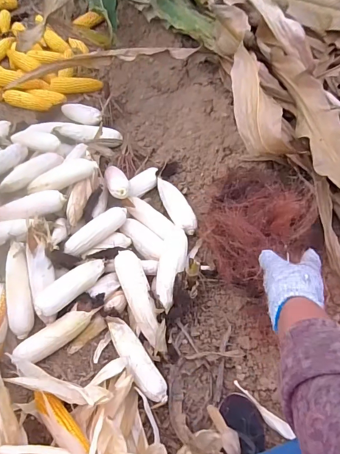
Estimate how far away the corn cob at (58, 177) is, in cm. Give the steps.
Endpoints: (27, 191), (95, 161)
Actual size: about 20.0 cm
Size in the image = sqrt((95 - 27)^2 + (191 - 161)^2) = 74 px
Focal length: about 360 px
Distance = focal length * actual size / size in the image = 360 * 20.0 / 74 = 97.3 cm
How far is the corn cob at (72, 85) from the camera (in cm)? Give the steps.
Endpoints: (49, 85), (103, 85)
Actual size: about 19.8 cm
Size in the image = 103 - 49 = 54 px
Distance = focal length * actual size / size in the image = 360 * 19.8 / 54 = 132.0 cm
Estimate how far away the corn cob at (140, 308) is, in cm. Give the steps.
Endpoints: (123, 250), (162, 353)
Actual size: about 25.4 cm
Size in the image = sqrt((162 - 123)^2 + (353 - 250)^2) = 110 px
Distance = focal length * actual size / size in the image = 360 * 25.4 / 110 = 83.1 cm
